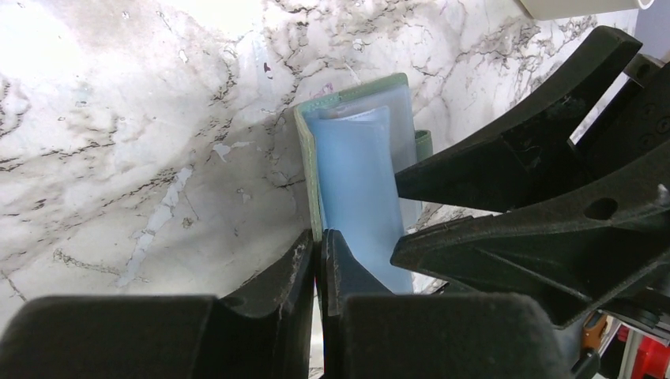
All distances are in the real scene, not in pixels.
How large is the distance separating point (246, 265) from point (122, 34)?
0.395 feet

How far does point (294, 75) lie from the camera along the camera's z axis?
0.179 metres

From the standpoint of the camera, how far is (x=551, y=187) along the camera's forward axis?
0.177 meters

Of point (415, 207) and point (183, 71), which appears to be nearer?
point (183, 71)

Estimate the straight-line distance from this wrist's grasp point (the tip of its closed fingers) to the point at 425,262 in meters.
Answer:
0.047

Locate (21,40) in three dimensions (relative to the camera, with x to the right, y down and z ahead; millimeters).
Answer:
(-107, -52, 115)

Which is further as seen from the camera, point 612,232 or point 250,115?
point 250,115

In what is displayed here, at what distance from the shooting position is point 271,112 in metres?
0.176

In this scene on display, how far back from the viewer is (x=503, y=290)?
0.507ft

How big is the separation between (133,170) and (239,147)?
0.155 ft

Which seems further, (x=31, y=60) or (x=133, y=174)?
(x=133, y=174)

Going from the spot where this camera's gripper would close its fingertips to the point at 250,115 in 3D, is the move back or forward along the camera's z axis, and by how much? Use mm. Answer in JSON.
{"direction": "forward", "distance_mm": 21}

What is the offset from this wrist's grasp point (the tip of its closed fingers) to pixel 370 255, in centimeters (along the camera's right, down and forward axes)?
(2.4, 1.3, 2.5)

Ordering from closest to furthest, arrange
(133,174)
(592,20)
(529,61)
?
(133,174) → (529,61) → (592,20)

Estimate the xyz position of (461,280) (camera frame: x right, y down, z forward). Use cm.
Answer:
(5.6, 4.0, 15.5)

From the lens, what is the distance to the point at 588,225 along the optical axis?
114 mm

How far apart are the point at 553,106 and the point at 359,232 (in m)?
0.106

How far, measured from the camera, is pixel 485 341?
0.031m

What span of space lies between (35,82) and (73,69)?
0.012 m

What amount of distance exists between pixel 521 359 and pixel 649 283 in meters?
0.152

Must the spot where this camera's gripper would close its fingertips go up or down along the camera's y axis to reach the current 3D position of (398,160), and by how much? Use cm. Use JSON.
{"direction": "up", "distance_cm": 3.8}

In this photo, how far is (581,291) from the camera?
0.135 metres

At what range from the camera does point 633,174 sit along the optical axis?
11.1 centimetres

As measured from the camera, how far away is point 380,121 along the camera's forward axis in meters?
0.172

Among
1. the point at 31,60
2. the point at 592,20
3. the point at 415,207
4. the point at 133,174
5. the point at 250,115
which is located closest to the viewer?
the point at 31,60

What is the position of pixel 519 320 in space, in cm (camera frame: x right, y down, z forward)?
(1.8, 1.2, 3.3)

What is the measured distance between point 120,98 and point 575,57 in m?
0.197
